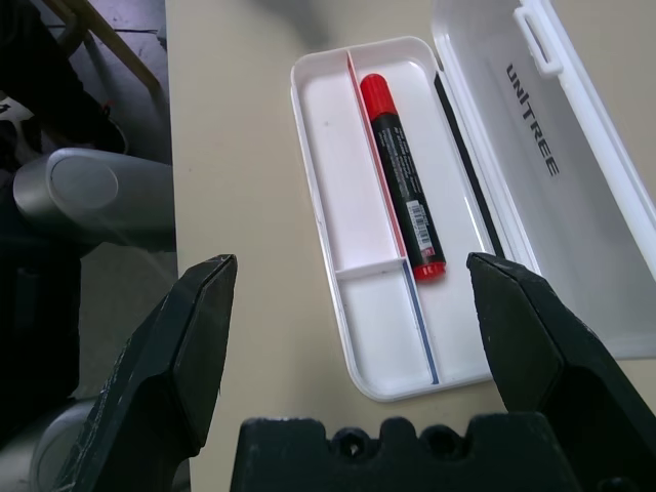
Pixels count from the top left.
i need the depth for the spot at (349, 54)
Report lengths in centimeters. around 24.9 cm
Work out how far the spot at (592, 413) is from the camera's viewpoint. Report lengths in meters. around 0.074 m
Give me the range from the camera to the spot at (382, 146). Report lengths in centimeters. around 22.2 cm
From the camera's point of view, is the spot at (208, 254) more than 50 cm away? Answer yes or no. no
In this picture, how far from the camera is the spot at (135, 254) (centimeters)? around 110.3 cm
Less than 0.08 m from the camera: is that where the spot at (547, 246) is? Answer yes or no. no
